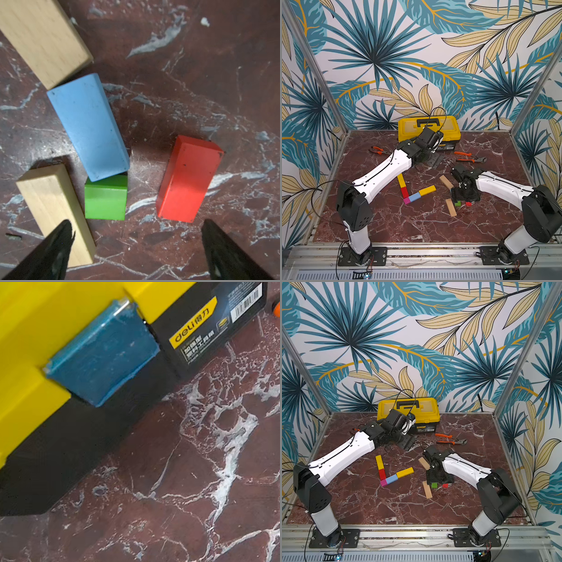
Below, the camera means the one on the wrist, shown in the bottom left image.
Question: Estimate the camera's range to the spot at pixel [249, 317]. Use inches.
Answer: 12.7 in

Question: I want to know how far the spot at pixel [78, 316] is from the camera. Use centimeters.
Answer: 20.3 cm

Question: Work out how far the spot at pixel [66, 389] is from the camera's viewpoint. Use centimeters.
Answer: 22.4 cm

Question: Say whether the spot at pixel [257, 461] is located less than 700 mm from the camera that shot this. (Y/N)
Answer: Y

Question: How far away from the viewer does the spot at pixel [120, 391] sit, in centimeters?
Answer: 27.2 cm

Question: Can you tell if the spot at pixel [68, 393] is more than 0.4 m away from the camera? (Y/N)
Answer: N

